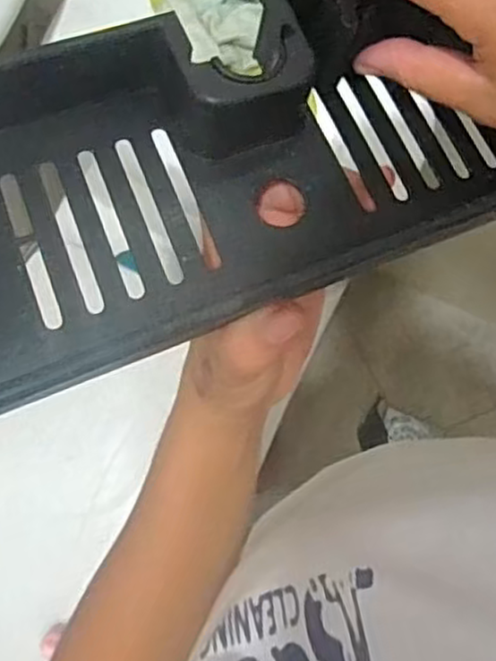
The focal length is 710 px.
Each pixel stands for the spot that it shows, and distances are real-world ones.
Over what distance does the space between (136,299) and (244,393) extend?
0.064 m

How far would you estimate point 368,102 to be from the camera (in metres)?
0.287

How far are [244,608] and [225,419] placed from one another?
3.11 inches

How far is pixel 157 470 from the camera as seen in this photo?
0.351m

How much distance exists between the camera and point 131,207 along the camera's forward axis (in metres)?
0.263

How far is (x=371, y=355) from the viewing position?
138.3 cm

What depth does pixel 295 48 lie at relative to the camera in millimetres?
246

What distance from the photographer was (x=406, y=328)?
1386 millimetres

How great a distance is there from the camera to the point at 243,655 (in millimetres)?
246

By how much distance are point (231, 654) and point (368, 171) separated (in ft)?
0.576

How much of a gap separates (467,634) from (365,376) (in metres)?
1.154

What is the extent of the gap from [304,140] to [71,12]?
0.502 m

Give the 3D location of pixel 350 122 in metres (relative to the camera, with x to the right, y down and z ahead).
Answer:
(0.043, -0.088, 0.284)

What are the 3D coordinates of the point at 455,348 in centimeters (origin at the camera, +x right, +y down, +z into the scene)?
(39.5, 2.0, 138.5)

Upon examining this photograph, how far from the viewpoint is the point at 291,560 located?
0.875 feet

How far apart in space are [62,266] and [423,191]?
0.473ft

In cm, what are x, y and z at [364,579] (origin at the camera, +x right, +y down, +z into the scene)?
(3.8, 7.6, 25.0)

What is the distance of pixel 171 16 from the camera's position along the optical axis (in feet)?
0.785
